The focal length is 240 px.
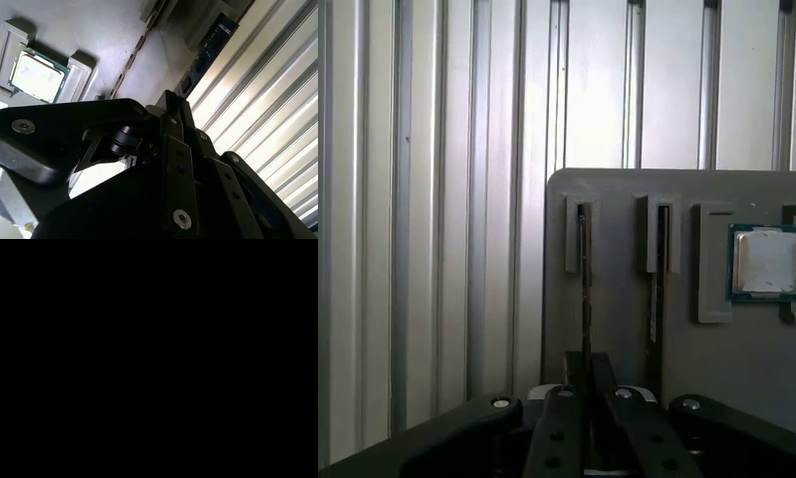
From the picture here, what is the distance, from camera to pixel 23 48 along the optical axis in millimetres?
165

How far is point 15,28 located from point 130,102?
10.8cm

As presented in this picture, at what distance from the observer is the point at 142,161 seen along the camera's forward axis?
109mm

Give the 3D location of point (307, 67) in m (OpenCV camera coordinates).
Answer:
(0.119, -0.041, 0.184)

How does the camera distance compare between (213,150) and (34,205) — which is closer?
(34,205)

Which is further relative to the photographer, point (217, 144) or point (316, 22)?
point (217, 144)

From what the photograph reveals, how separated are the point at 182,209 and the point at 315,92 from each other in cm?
18.8

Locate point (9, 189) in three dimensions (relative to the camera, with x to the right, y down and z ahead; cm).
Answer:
(-4.4, 2.0, 6.9)

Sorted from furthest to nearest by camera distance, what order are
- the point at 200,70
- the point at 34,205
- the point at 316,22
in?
the point at 316,22 > the point at 200,70 > the point at 34,205

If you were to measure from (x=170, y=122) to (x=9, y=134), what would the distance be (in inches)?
2.71

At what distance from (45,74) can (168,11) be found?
10.0 centimetres

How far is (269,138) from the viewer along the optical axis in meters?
0.221

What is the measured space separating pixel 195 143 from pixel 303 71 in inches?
5.19

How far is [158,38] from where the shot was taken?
170 millimetres

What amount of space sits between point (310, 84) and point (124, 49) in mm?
155

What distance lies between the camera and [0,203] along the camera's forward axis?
7.7 centimetres

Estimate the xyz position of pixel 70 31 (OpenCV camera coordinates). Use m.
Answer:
(-0.064, -0.063, 0.168)

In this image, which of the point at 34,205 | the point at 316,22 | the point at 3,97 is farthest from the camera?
the point at 3,97

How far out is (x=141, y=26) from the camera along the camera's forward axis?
16.6cm

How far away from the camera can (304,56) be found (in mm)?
180

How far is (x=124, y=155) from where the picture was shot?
114 millimetres

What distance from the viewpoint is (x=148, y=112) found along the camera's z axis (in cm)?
11.8

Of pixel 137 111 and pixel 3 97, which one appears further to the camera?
pixel 3 97
